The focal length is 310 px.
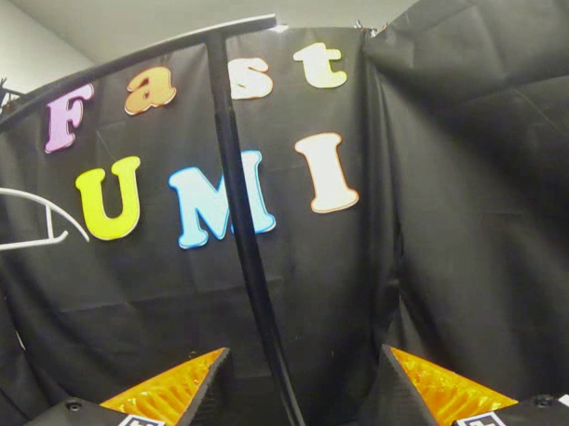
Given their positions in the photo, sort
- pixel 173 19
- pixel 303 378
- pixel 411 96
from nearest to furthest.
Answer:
pixel 411 96, pixel 303 378, pixel 173 19

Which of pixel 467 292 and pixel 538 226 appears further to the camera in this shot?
pixel 467 292

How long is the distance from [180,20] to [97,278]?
9.590ft

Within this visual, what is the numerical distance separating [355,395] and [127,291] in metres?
1.084

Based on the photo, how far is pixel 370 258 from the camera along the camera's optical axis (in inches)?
40.50

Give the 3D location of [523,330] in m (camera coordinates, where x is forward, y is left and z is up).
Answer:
(0.459, -0.534, -0.295)

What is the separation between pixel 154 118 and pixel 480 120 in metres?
1.146

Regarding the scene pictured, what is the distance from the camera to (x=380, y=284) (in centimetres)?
100.5

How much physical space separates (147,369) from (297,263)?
2.656ft

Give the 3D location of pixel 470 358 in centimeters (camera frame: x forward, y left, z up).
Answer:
(59.6, -49.5, -44.1)

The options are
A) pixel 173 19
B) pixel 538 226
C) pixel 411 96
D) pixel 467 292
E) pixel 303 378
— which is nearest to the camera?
pixel 538 226

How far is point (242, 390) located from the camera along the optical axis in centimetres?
99.7

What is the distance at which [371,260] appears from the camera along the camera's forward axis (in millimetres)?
1029

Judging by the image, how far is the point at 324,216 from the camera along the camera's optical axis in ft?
3.402

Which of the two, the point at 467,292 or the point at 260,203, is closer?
the point at 467,292

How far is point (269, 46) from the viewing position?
110.0 centimetres

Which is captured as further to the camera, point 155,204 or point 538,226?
point 155,204

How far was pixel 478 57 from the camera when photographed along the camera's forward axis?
0.490 metres

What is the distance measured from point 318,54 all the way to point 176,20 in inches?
93.16

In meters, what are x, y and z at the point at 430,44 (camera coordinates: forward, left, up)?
(0.648, -0.401, 0.557)

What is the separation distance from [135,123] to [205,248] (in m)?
0.670

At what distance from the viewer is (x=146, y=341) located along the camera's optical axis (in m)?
0.989

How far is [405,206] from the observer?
2.933 feet
